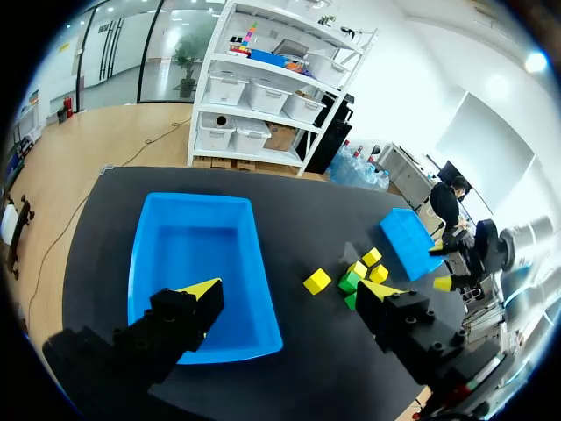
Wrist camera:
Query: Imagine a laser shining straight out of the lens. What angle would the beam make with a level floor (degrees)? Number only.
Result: 42
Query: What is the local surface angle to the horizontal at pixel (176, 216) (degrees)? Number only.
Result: 86
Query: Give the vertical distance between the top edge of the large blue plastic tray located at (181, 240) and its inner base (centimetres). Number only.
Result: 7
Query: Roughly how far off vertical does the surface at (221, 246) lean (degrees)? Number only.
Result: 89
